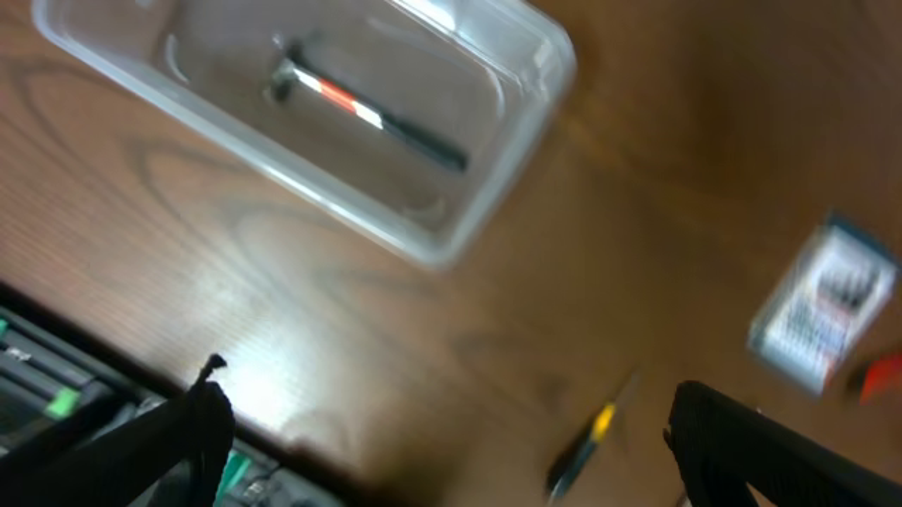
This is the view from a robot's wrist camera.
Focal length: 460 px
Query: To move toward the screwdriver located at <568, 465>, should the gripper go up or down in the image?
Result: Down
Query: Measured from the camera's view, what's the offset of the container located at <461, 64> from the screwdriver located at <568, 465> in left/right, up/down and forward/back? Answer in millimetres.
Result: Left: 104 mm, then up: 371 mm, then back: 32 mm
